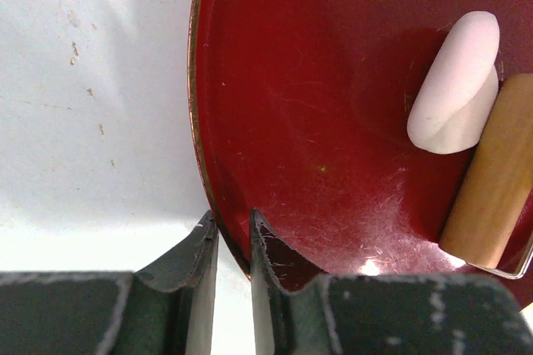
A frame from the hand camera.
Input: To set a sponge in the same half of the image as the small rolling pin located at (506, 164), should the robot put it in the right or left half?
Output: Right.
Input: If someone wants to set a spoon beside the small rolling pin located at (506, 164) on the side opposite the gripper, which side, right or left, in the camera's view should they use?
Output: Right.
